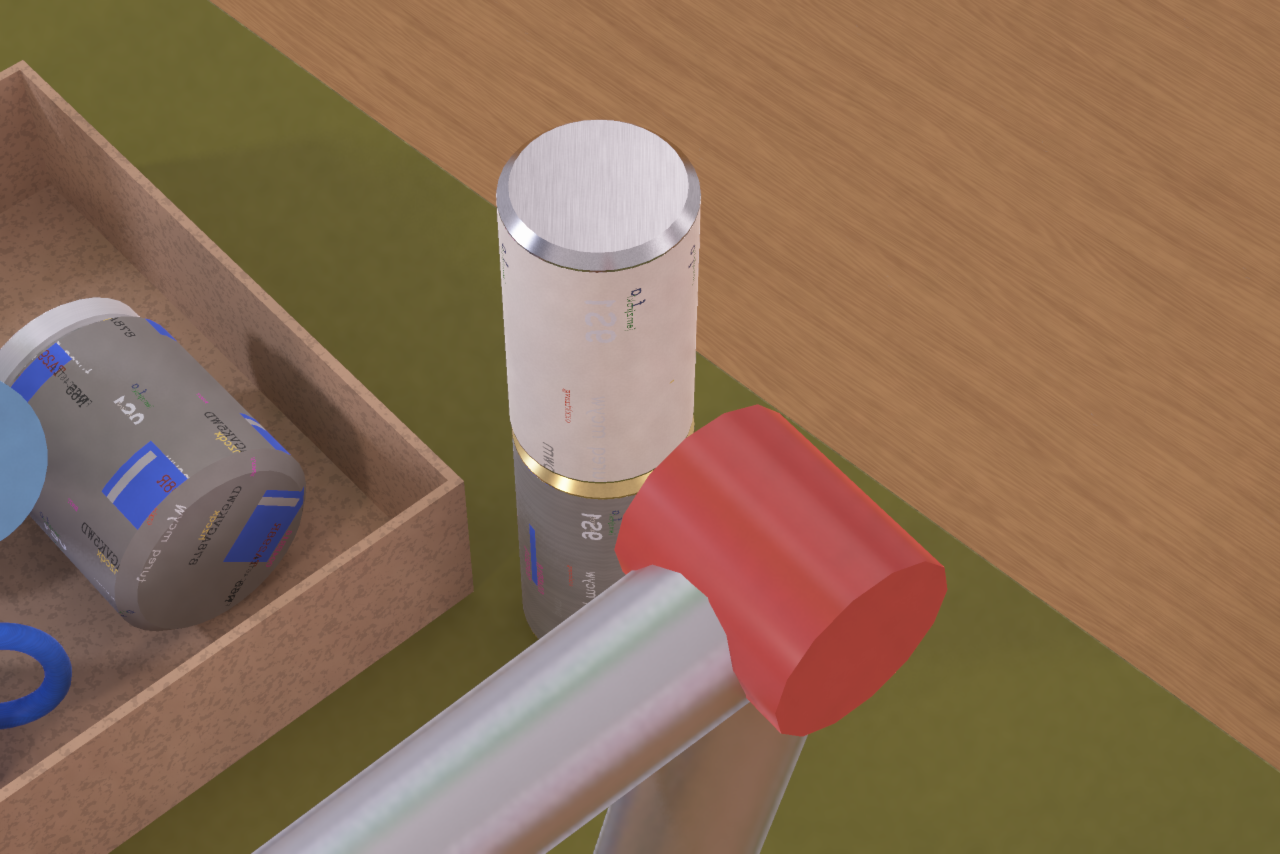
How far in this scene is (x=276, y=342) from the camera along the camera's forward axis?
3.285 ft

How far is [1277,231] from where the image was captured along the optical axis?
78.78 inches

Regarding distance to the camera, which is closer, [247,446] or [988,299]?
[247,446]

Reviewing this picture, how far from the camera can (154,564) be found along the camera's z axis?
0.923m

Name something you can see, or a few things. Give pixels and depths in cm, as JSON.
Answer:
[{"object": "jar", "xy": [150, 466], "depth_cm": 91.9}]

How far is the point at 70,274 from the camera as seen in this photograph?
1091 millimetres

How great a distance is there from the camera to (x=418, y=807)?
1.835ft

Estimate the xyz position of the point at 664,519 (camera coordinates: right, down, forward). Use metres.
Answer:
(0.006, 0.021, 0.565)

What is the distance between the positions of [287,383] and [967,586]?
0.948ft

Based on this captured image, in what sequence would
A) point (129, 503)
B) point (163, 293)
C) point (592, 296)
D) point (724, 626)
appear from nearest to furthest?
point (724, 626), point (592, 296), point (129, 503), point (163, 293)

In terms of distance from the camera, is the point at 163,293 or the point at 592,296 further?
the point at 163,293

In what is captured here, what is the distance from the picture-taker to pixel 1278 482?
1849 millimetres

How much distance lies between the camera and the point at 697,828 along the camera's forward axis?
61.0cm

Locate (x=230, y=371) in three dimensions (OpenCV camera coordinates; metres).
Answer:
(-0.175, -0.024, 1.058)

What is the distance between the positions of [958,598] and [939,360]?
939 millimetres

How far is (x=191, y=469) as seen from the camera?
917 millimetres

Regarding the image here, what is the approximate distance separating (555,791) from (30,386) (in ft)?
1.487

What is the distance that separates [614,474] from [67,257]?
347mm
